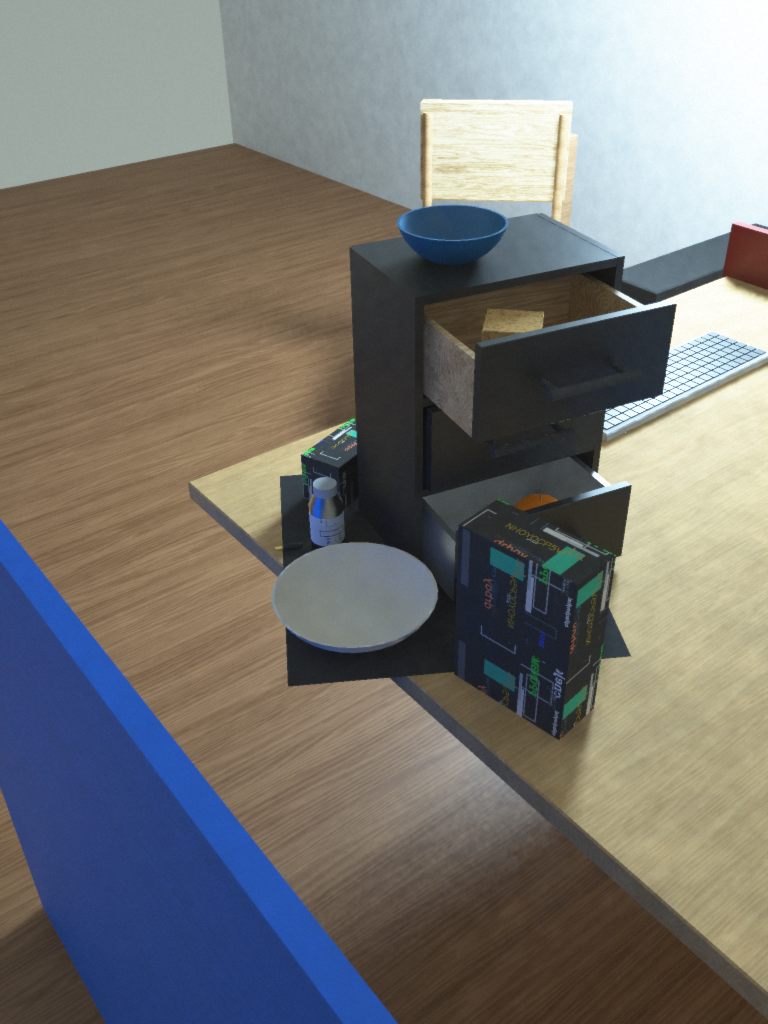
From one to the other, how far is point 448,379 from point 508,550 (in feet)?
0.679

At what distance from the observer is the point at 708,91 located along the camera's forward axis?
127.17 inches

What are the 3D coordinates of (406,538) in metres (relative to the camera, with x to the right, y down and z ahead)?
(0.028, 0.033, 1.222)

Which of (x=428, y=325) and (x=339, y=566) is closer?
(x=428, y=325)

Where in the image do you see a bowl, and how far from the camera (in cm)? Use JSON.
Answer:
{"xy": [452, 228], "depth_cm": 114.9}

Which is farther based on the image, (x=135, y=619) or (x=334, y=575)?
(x=135, y=619)

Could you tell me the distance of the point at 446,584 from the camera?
3.892 feet

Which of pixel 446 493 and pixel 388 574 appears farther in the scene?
pixel 446 493

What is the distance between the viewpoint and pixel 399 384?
3.667 feet

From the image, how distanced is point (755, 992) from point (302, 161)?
5.037 meters

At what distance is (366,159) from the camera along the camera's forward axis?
4.802 meters

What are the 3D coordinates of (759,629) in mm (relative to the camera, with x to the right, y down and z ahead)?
(436, 136, 1146)

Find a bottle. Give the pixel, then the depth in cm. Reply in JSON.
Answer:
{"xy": [326, 514], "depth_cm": 124.0}

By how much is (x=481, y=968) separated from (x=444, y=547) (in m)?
0.781

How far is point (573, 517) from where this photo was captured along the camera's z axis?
1171mm

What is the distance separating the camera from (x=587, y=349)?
3.306 feet

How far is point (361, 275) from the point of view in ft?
3.734

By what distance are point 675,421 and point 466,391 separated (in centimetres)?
66.0

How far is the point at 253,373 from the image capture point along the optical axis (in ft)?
10.737
